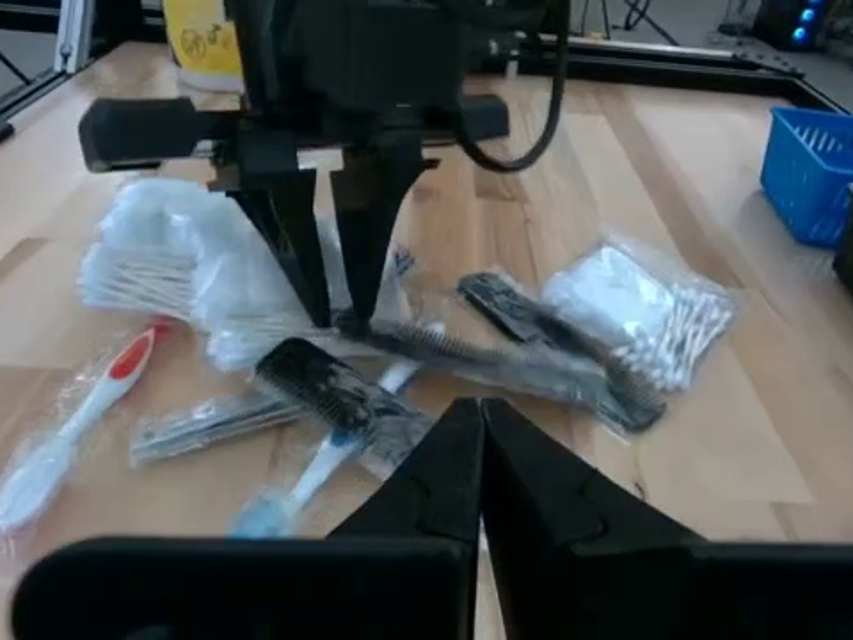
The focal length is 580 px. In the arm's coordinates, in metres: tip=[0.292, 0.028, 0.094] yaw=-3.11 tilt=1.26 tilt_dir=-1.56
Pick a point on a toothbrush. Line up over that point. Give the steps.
Toothbrush: pixel (27, 489)
Going straight down, the gripper lands: below the picture
Offset right in the picture ≈ -0.148 m
Offset up in the picture ≈ 0.051 m
Picture right, in the arm's axes = (cos(yaw), sin(yaw)) = (cos(-3.11), sin(-3.11)) = (-1.000, -0.032)
Picture up, in the arm's axes = (-sin(yaw), cos(yaw)) = (0.032, -1.000)
Move = offset right × picture right + offset up × picture up = -0.148 × (-1.000, -0.032) + 0.051 × (0.032, -1.000) = (0.150, -0.046) m
Goal = tip + move = (0.292, 0.028) + (0.150, -0.046) = (0.442, -0.018) m
Length of the move = √(0.150² + (-0.046)²) = 0.157 m
Lined up already (within 0.02 m)? 0.157 ≥ 0.02, so no
